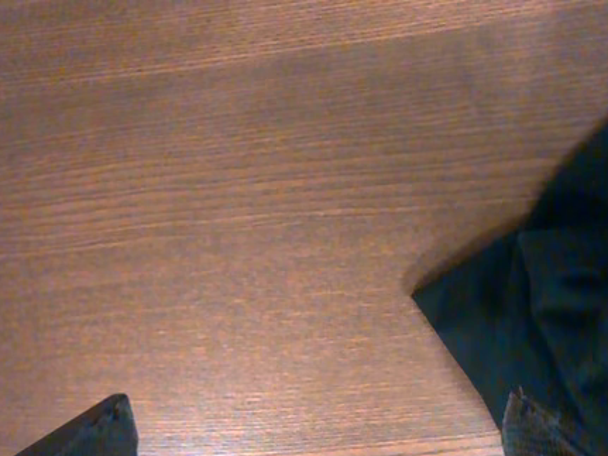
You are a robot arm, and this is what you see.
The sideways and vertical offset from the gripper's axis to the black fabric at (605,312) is 167 mm right and 76 mm down.
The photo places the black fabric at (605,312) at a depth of 267 mm.
